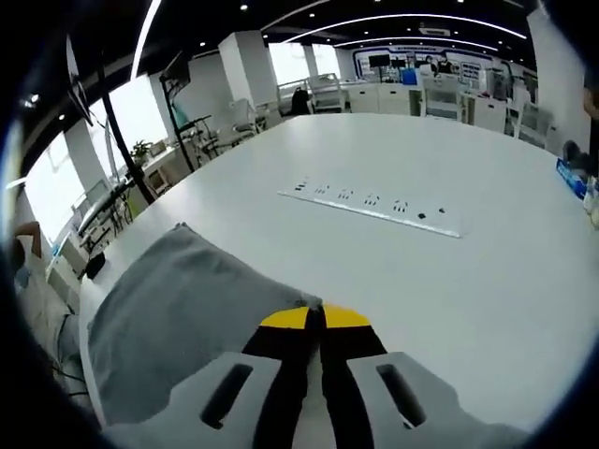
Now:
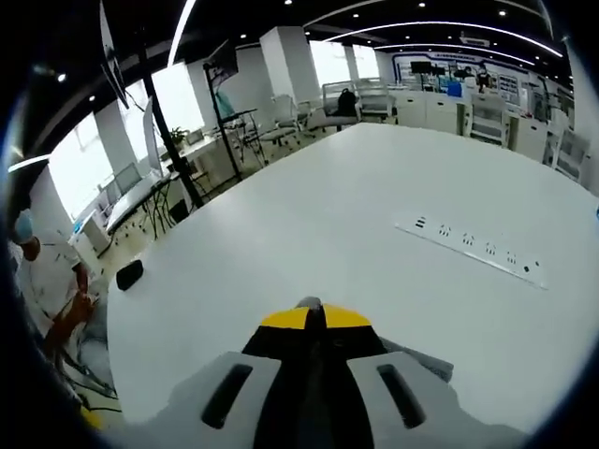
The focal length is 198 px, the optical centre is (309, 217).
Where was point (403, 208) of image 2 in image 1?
[292, 178]
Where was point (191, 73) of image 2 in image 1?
[153, 85]
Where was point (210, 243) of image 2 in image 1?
[150, 229]
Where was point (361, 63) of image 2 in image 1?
[321, 61]
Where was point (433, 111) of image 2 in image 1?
[386, 101]
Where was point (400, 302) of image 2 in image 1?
[257, 249]
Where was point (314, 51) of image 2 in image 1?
[273, 54]
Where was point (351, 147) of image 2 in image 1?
[275, 139]
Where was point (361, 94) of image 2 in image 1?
[315, 92]
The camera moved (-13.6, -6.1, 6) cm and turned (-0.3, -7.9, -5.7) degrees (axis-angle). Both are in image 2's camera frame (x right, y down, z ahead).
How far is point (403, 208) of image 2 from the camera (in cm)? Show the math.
In image 1: (292, 178)
Lens distortion: too large to triangulate
Depth ≈ 31.2 cm
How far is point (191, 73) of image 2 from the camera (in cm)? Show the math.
In image 1: (153, 85)
Lens distortion: too large to triangulate
Depth ≈ 287.2 cm
